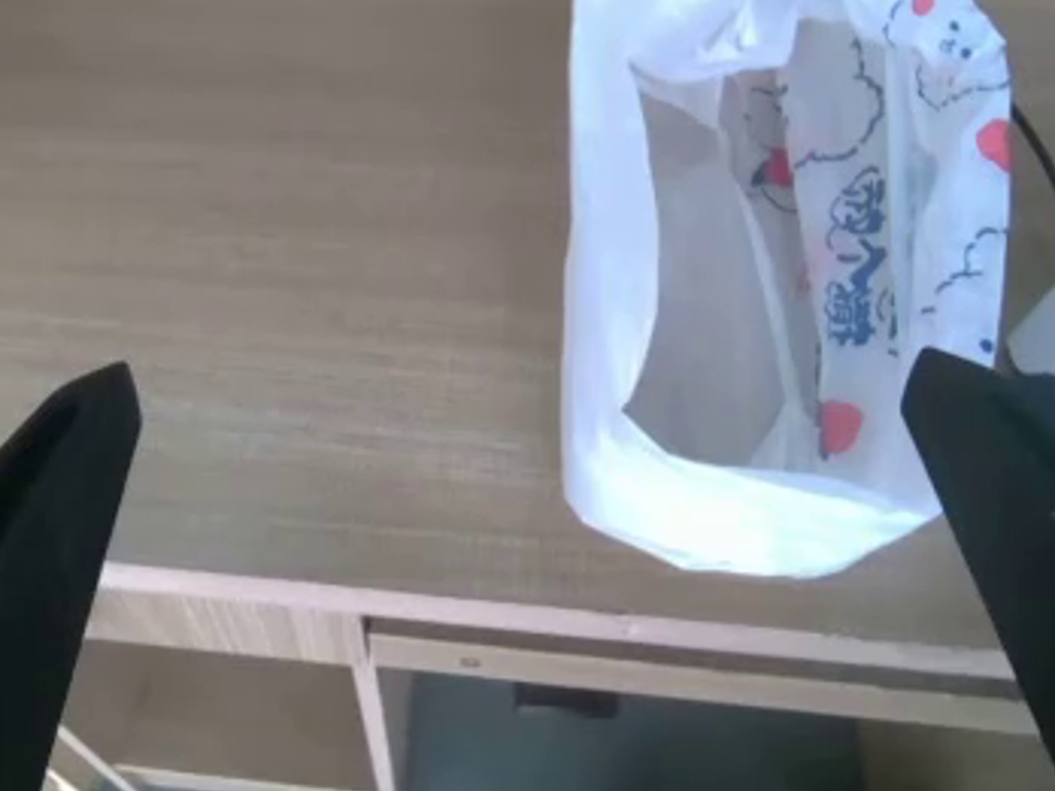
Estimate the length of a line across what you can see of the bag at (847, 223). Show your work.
True size ≈ 17.7 cm
Opposite edges: (573, 217), (1003, 227)
Size in the image = sqrt((1003 - 573)^2 + (227 - 217)^2) = 430 px
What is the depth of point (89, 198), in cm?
54.8
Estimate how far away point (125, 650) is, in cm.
96.3
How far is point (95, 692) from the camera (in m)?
0.909
